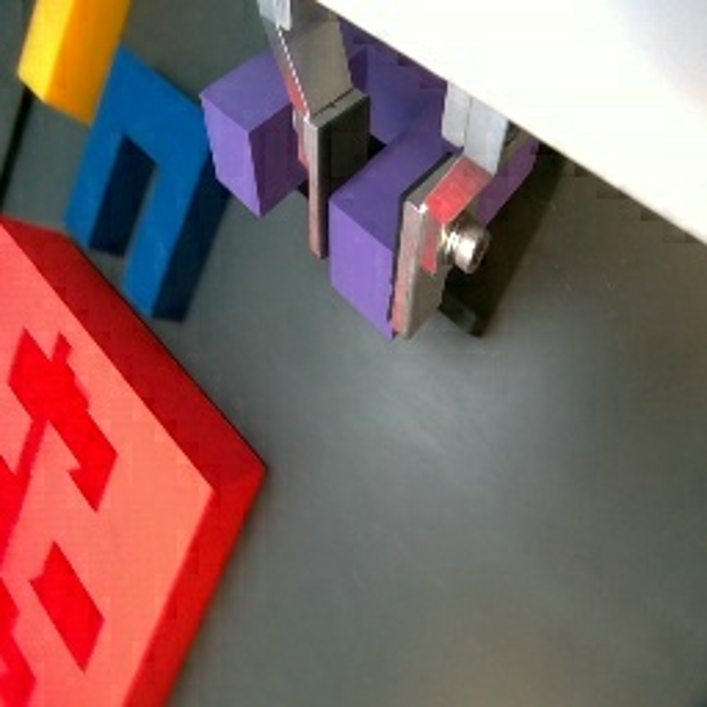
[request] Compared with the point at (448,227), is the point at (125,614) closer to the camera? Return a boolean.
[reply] False
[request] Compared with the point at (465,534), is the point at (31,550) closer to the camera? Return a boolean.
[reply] False
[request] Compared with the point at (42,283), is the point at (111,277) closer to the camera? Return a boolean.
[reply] False
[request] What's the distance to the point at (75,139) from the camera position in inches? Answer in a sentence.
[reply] The camera's distance to the point at (75,139) comes out to 13.5 inches.
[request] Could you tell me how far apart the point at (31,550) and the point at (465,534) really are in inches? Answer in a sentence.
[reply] As the crow flies, the point at (31,550) to the point at (465,534) is 11.2 inches.
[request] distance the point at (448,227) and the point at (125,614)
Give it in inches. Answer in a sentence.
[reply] A string stretched from the point at (448,227) to the point at (125,614) would measure 9.6 inches.
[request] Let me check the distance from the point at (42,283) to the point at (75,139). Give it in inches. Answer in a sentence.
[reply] As the crow flies, the point at (42,283) to the point at (75,139) is 4.7 inches.
